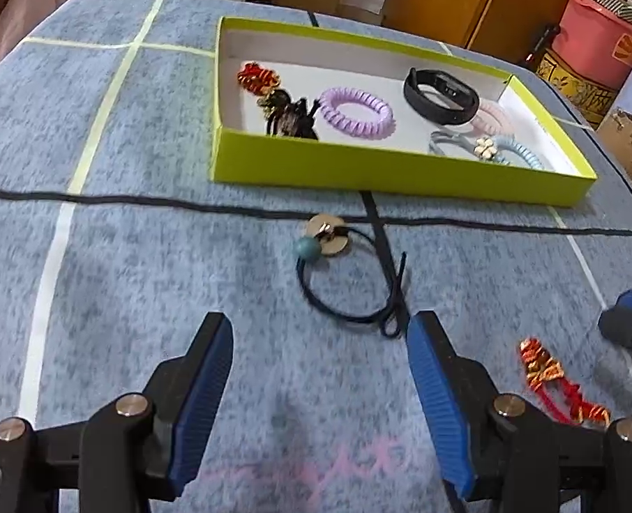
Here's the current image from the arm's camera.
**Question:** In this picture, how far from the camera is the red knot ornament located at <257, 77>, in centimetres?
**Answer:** 26.9 centimetres.

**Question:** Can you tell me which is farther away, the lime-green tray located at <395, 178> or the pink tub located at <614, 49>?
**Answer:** The pink tub.

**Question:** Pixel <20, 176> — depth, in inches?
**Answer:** 7.1 inches.

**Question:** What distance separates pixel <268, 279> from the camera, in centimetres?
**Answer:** 18.8 centimetres.

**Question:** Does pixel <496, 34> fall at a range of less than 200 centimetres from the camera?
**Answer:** Yes.

